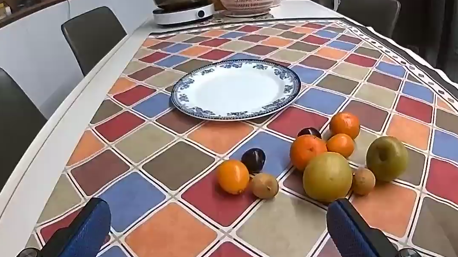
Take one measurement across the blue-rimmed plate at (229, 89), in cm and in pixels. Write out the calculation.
True size: about 21.6 cm
Edge pixels: (171, 93), (300, 86)
Size in pixels = sqrt((300 - 171)^2 + (93 - 86)^2) = 129 px
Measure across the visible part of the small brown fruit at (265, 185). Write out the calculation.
True size: about 2.8 cm
Edge pixels: (250, 185), (278, 185)
Size in pixels = 278 - 250 = 28 px
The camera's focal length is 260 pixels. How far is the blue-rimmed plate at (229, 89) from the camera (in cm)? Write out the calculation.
Distance from the camera = focal length * true size / size in pixels = 260 * 21.6 / 129 = 43.5 cm
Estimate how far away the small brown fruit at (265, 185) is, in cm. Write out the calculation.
Distance from the camera = focal length * true size / size in pixels = 260 * 2.8 / 28 = 26.0 cm
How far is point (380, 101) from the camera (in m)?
0.380
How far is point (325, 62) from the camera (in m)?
0.526
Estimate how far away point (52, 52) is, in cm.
112.1
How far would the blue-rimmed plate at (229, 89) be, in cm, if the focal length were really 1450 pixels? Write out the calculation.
Distance from the camera = focal length * true size / size in pixels = 1450 * 21.6 / 129 = 242.8 cm
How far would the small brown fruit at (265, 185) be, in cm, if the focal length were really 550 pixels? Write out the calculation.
Distance from the camera = focal length * true size / size in pixels = 550 * 2.8 / 28 = 55.0 cm
